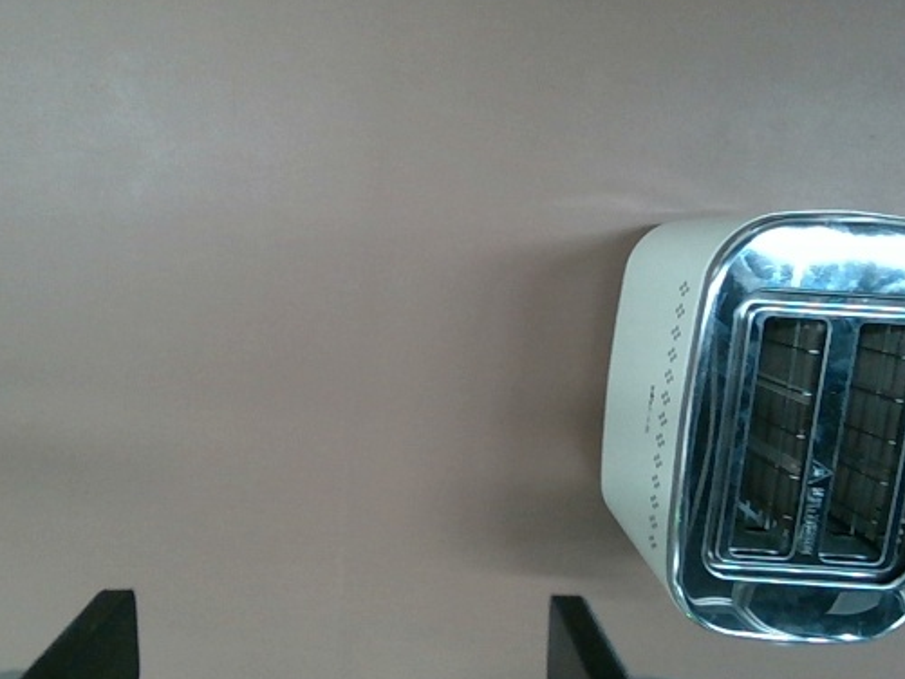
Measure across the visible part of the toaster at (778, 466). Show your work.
Physical span ≈ 24.8 cm
Opposite edges: (763, 637), (802, 213)
Span in pixels = √((802 − 763)² + (637 − 213)²) = 426 px
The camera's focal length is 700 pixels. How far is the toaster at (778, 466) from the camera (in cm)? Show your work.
Depth = focal length × physical span / span in pixels = 700 × 24.8 / 426 = 40.8 cm
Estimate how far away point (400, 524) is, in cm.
59.0
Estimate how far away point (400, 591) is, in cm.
59.9
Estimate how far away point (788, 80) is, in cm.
52.6
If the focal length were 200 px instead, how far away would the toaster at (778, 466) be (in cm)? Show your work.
Depth = focal length × physical span / span in pixels = 200 × 24.8 / 426 = 11.6 cm
